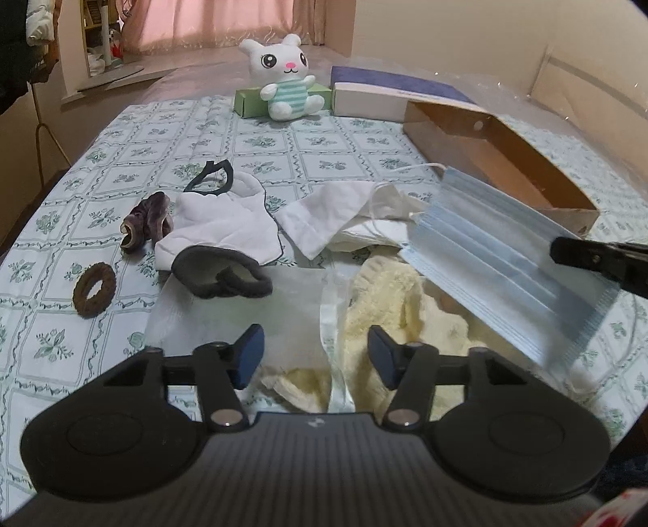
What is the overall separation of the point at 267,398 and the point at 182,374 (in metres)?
0.119

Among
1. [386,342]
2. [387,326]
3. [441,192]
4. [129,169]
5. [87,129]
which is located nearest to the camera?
[386,342]

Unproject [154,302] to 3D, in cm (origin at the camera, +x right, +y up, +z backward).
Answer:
(-13.6, -3.8, -22.7)

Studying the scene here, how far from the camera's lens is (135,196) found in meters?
0.328

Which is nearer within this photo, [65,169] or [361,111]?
[361,111]

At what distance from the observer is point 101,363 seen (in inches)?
7.16

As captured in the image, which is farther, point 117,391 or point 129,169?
point 129,169

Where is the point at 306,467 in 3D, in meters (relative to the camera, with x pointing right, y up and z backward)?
(-0.002, -0.038, -0.045)

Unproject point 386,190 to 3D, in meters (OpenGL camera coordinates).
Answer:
(0.062, 0.059, -0.259)

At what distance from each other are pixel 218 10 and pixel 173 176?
73.27 inches

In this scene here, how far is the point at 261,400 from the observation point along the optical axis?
7.28 inches

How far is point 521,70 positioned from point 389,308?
6.454 ft

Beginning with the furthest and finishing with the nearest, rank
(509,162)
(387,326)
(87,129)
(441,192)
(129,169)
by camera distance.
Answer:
(87,129) > (509,162) > (129,169) > (441,192) > (387,326)

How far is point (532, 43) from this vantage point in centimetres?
110.8

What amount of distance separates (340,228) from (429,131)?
29.7cm

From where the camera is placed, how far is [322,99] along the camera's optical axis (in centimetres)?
51.9

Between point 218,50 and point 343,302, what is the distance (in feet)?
6.300

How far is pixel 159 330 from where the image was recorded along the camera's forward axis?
0.204 m

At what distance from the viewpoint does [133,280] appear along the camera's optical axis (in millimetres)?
242

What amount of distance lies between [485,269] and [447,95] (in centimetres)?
58.0

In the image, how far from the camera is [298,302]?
0.178m

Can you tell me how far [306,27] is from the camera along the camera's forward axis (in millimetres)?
1561

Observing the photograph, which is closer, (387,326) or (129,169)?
(387,326)
